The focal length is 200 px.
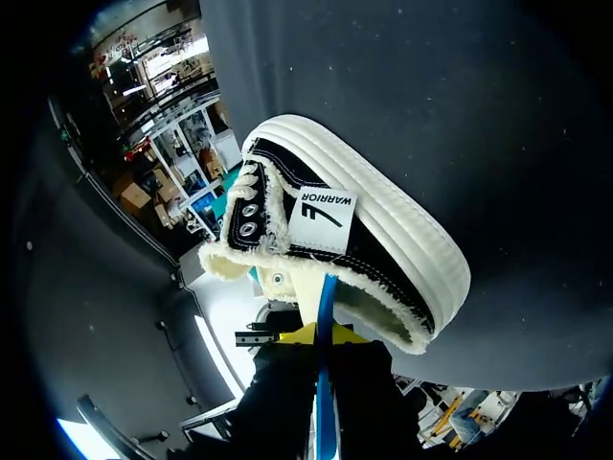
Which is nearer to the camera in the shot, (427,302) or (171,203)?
(427,302)

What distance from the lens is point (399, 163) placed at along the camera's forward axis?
10.1 cm

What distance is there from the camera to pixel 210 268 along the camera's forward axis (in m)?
0.134

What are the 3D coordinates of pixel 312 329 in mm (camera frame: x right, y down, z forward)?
(-3, 42, 93)

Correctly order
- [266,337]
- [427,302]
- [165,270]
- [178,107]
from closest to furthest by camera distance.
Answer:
[427,302] < [266,337] < [178,107] < [165,270]

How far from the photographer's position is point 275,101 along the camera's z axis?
0.173m

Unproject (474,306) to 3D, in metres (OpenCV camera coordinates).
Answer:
(0.101, 0.041, 0.099)

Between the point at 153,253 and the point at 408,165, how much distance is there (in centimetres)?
388.0

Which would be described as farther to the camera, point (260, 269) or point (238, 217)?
point (260, 269)

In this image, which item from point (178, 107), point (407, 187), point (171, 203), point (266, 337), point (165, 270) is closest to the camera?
point (407, 187)

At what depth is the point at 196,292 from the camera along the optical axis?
11.007 feet

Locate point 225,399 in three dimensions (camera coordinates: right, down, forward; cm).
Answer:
(-158.9, 261.1, 237.1)

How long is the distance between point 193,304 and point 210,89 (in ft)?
11.909

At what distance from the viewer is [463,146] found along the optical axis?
0.062 m

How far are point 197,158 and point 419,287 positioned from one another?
2.961m

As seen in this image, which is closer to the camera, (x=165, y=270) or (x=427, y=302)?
(x=427, y=302)

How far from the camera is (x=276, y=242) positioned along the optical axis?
104 mm

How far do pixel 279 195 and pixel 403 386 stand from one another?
1.402 meters

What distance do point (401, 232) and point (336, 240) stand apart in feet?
0.110

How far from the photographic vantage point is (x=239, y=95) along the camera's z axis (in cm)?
25.0

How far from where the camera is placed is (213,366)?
2576 mm

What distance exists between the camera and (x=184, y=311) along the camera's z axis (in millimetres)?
2995

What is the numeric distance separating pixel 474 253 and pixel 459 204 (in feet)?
0.093
